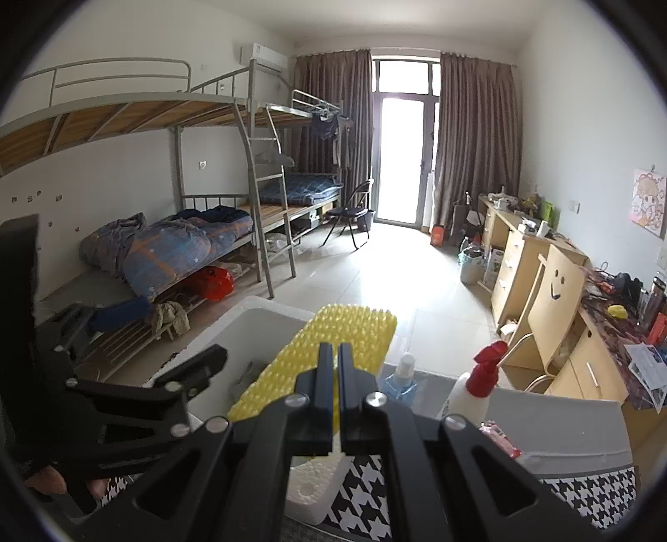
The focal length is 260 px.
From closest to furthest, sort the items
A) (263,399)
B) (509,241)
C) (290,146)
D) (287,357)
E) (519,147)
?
(263,399)
(287,357)
(509,241)
(519,147)
(290,146)

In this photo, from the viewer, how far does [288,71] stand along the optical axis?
282.8 cm

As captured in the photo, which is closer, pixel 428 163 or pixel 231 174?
pixel 231 174

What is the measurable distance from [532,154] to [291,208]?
9.703 feet

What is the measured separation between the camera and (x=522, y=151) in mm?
2318

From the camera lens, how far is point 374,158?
3.29 meters

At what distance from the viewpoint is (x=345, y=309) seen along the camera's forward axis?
0.18 m

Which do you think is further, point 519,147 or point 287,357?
point 519,147

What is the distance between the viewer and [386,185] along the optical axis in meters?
3.49

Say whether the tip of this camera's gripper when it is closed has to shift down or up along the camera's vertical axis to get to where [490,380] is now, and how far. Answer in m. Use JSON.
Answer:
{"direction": "down", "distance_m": 0.047}

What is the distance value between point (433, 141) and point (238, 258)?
115.14 inches

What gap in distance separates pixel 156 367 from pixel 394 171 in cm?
358.2

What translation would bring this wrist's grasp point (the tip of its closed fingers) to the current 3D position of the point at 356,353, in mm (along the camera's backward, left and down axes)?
(-16, -12, 4)

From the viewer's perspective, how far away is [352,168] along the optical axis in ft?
10.99

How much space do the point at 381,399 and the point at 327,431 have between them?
0.068 ft

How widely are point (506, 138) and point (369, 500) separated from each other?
3.77 meters

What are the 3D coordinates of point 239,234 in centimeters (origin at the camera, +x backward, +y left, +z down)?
(-172.0, 68.0, -35.5)

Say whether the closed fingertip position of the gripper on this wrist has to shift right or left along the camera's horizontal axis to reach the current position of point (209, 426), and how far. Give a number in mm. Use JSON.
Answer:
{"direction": "left", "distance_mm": 39}

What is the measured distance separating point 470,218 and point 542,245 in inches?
60.40

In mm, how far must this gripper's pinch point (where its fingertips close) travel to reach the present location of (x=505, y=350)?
143

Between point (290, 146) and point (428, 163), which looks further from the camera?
point (290, 146)

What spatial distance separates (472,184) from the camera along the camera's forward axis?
2851 millimetres

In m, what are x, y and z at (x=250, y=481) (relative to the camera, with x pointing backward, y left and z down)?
(-0.044, 0.020, 0.046)

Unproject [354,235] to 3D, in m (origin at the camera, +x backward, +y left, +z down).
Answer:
(-3.187, -0.252, -0.611)

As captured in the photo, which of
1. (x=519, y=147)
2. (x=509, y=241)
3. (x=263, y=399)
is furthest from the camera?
(x=519, y=147)

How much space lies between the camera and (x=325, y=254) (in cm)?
269.8

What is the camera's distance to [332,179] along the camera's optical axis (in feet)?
11.12
